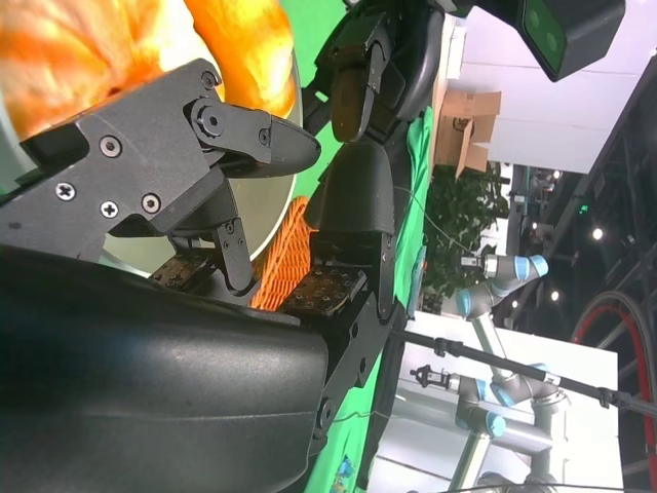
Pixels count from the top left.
### how far past the spot at [418, 120] is the spot at [629, 287], depth-wise
Reply in plain English.
Roughly 229 centimetres farther from the camera.

### Given the spot at [403, 294] and the spot at [625, 134], return the one closer to the camera. Reply in plain English.
Looks like the spot at [403, 294].

### camera to the spot at [434, 405] distance pls
Reply in plain English.
Close to 150 centimetres.

### The spot at [464, 262] or the spot at [391, 431], farther from camera? Reply in plain English.
The spot at [391, 431] is further away.

